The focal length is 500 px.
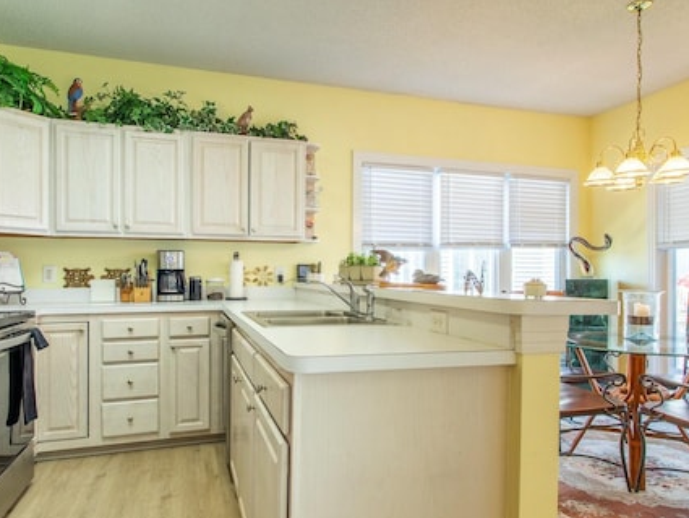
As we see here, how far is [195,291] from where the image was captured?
3798mm

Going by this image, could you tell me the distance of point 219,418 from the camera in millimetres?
3391

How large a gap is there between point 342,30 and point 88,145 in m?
1.87

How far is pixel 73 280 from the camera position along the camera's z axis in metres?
3.67

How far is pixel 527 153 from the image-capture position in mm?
4912

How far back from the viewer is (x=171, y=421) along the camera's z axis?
3.32m

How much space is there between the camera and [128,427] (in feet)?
10.6

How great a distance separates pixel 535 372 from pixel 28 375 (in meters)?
2.32

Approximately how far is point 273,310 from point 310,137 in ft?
6.69

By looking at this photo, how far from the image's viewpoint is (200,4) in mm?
3064

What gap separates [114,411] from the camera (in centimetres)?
321

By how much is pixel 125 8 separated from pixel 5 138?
3.57 ft

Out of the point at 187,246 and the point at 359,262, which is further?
the point at 187,246

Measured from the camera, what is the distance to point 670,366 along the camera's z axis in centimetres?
414

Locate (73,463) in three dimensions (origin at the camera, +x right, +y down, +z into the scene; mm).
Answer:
(-1648, 1248, 3056)

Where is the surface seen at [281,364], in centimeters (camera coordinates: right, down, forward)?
(-17, 29, 137)

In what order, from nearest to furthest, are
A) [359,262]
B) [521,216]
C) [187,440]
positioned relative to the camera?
[359,262] < [187,440] < [521,216]

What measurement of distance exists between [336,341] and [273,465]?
0.41 m

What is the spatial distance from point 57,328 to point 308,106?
2.53 m

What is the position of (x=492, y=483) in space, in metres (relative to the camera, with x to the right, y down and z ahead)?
(0.45, 0.68, 1.48)

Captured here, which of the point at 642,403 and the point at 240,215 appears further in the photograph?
the point at 240,215

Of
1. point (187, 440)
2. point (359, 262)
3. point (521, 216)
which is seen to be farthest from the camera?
point (521, 216)
